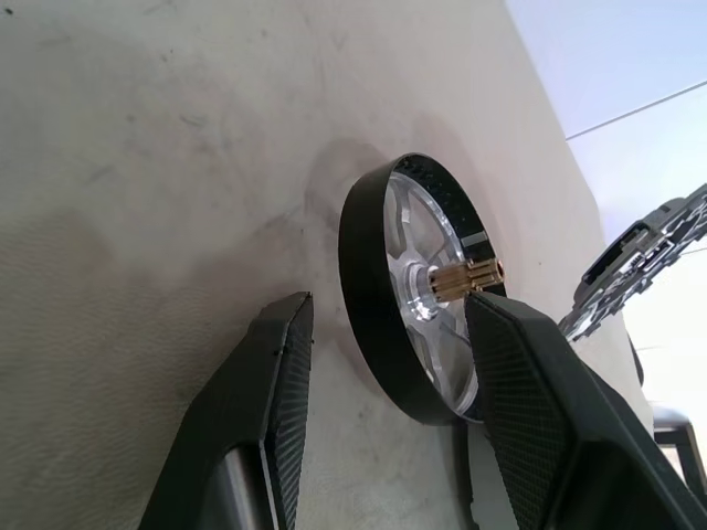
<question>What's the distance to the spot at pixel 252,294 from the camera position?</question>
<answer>10cm.</answer>
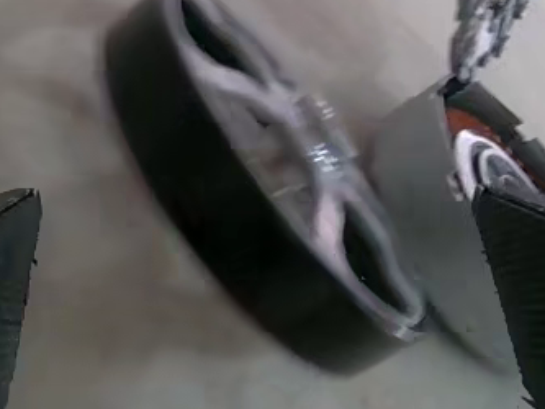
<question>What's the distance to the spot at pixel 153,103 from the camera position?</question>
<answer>10cm.</answer>
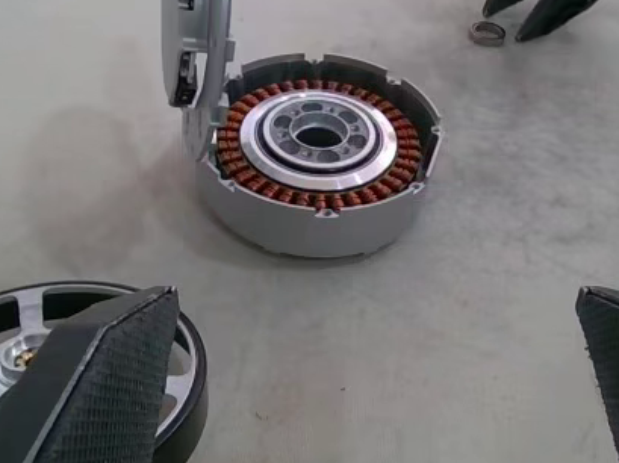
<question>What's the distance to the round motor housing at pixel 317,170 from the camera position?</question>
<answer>21cm.</answer>
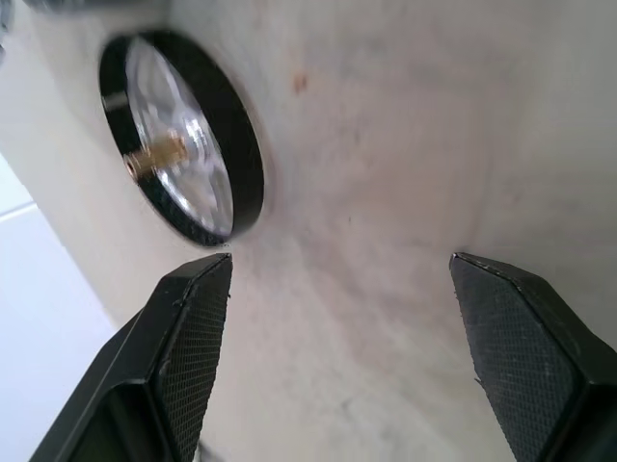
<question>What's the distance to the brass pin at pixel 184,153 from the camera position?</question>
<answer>15cm.</answer>
